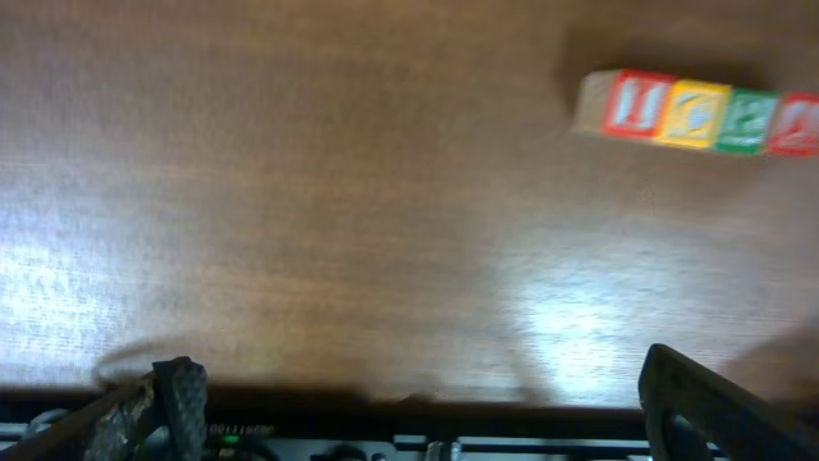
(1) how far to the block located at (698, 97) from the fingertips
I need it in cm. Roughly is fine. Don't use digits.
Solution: Twenty-one centimetres.
